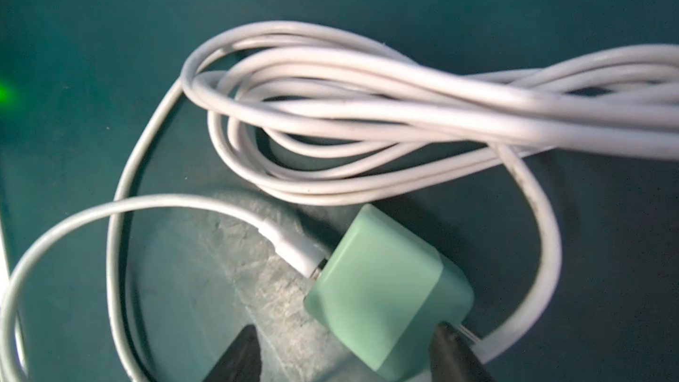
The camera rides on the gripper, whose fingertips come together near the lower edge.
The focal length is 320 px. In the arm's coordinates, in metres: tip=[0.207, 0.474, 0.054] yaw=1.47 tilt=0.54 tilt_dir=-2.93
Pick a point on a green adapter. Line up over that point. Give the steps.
Green adapter: pixel (381, 291)
Going straight down, the gripper lands at: (361, 332)
Gap right in the picture ≈ 0.007 m
Gap up in the picture ≈ 0.013 m
Picture right, in the arm's axes = (cos(yaw), sin(yaw)) = (cos(1.47), sin(1.47)) = (0.101, 0.995)
Picture up, in the arm's axes = (-sin(yaw), cos(yaw)) = (-0.995, 0.101)
Move = gap right × picture right + gap up × picture up = 0.007 × (0.101, 0.995) + 0.013 × (-0.995, 0.101) = (-0.012, 0.008) m
New position = tip + move = (0.207, 0.474) + (-0.012, 0.008) = (0.195, 0.482) m
Distance to move = √((-0.012)² + 0.008²) = 0.014 m
Lined up already (within 0.02 m)? 0.014 < 0.02, so yes
